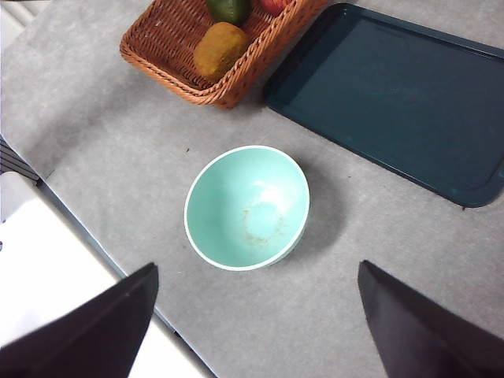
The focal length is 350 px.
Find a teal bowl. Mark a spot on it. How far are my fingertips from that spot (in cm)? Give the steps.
Where the fingertips would meet: pixel (261, 273), depth: about 12.3 cm
Teal bowl: pixel (247, 202), depth: about 37.3 cm
Forward = object depth - fingertip depth = 37.3 - 12.3 = 25.0 cm
Right of the fingertips: about -1.2 cm
Down from the fingertips: about -1.4 cm
Distance = sqrt(forward^2 + right^2 + down^2) = sqrt(25.0^2 + (-1.2)^2 + (-1.4)^2) = 25.1 cm
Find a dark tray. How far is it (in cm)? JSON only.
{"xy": [405, 94], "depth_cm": 37.0}
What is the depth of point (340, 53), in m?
0.415
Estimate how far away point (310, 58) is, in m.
0.426
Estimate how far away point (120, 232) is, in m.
0.419
